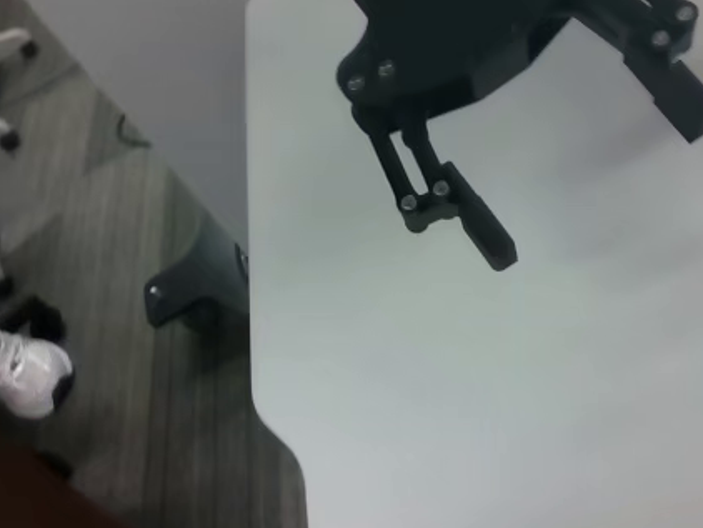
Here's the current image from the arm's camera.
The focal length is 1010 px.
### How far is the point at (309, 443) from where the picture was taken? In cm, please.
42.9 centimeters.

### Give me the range from the camera to the point at (109, 39). In cm, please.
71.0 centimeters.

### How far is the point at (109, 39) away from the point at (279, 307)? In cm, please.
31.4 centimeters.

### Please tell me the depth of the point at (638, 209) as seen from the camera. In cm, please.
41.6 centimeters.

### Checking: how far is the point at (279, 307) from my camera right now? In cm, please.
48.9 centimeters.

### Please report the distance between the lens and the point at (402, 408). In cm, please.
41.4 centimeters.

### Is the point at (438, 282) at less than 24 centimeters from the camera? True or false?
False.

### Compute the depth of the point at (252, 435) in camera coordinates. In cm, please.
145.2 centimeters.

